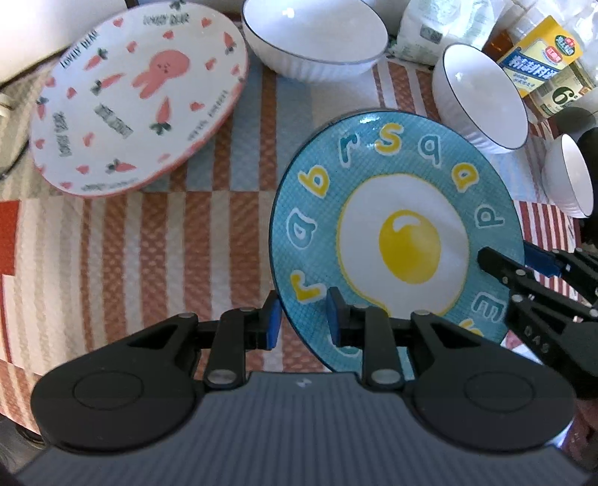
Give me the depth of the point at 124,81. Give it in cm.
About 18.3cm.
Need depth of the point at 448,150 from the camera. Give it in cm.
About 19.1cm.
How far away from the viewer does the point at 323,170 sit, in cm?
Roughly 17.6cm from the viewpoint.
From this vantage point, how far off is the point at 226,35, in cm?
Approximately 18.6cm.
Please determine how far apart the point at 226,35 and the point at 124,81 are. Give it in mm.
About 98mm apart.
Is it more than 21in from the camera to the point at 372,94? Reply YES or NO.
NO
